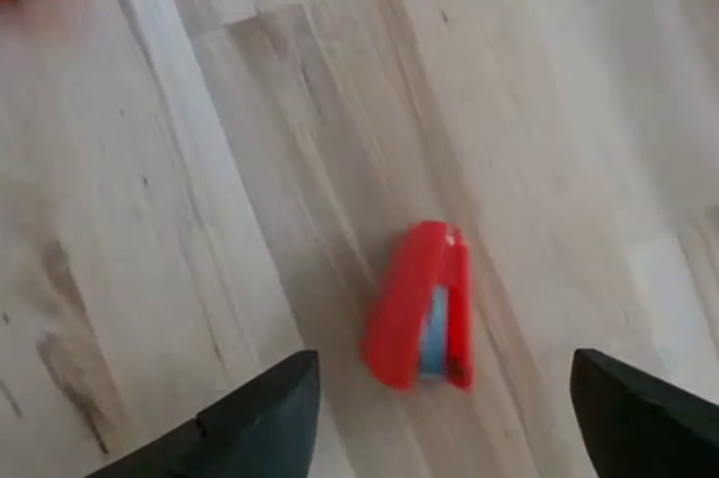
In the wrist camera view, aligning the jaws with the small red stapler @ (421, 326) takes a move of 0.7 centimetres left and 0.5 centimetres up.
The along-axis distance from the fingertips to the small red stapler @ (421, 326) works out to 1.0 centimetres.
